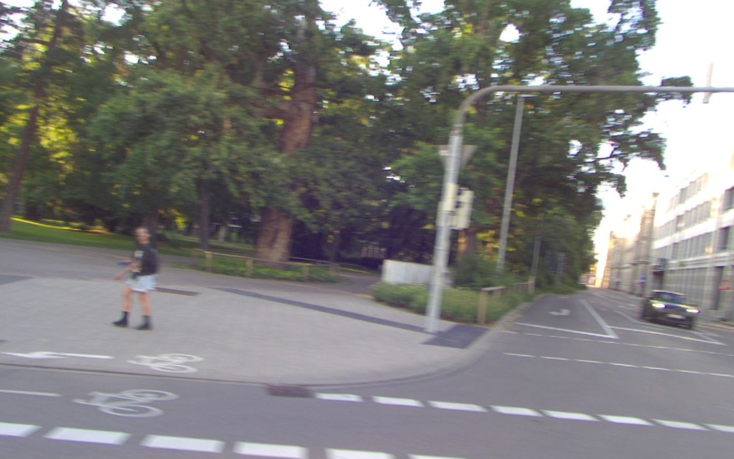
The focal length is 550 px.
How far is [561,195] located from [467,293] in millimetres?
16258

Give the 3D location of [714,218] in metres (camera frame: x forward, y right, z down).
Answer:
(53.75, 33.81, -0.95)

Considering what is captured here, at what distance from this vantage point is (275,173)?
19.8 meters

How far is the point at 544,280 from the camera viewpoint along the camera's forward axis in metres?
51.6

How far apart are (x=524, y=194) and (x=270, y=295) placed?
18525mm

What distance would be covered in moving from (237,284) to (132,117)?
793 centimetres

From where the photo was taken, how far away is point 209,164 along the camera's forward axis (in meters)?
18.2

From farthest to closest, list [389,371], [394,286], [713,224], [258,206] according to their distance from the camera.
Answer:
[713,224] → [258,206] → [394,286] → [389,371]

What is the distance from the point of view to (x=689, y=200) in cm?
6746

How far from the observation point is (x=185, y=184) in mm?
18110

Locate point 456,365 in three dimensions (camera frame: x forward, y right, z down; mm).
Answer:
(8669, 1435, 2117)

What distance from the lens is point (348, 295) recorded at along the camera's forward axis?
19585mm

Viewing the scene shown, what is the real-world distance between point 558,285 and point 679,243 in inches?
899

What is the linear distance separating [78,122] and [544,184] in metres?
25.9

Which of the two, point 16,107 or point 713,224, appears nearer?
point 16,107

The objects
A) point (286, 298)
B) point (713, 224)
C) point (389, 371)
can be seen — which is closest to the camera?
point (389, 371)

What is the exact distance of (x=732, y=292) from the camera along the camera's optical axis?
45.3 metres

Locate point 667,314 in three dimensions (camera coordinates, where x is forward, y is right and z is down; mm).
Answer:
(23207, 12808, 3506)

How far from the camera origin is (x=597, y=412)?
22.0 ft

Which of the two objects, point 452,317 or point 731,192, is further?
point 731,192

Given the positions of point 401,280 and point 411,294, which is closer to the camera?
point 411,294

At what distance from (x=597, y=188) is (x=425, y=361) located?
25.1 meters

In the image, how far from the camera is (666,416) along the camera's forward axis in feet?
22.6
